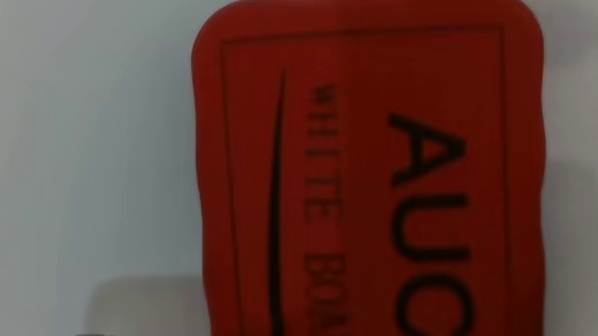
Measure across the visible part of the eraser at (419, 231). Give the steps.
Real size ≈ 5.1 cm
Opposite edges: (203, 235), (541, 229)
Size in the image = sqrt((541 - 203)^2 + (235 - 229)^2) = 338 px
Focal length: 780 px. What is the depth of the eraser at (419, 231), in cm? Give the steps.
Distance = focal length * real size / size in the image = 780 * 5.1 / 338 = 11.8 cm
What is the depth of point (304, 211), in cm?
11.7
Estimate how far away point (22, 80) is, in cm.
13.9
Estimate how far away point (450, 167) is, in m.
0.114
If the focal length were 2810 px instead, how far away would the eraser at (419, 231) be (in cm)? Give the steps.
Distance = focal length * real size / size in the image = 2810 * 5.1 / 338 = 42.4 cm
